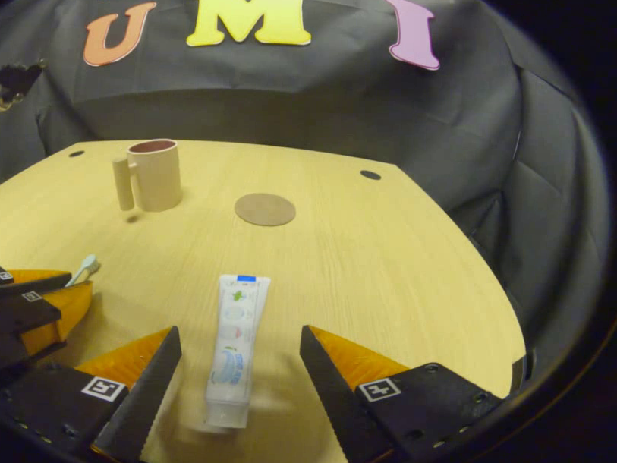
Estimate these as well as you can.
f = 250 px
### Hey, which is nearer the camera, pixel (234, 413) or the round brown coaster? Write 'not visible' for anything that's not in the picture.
pixel (234, 413)

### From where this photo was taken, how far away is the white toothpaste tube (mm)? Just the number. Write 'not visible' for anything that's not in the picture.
171

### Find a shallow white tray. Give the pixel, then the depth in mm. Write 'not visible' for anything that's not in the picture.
not visible

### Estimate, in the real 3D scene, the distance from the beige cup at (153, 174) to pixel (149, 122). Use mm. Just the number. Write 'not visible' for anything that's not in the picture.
498

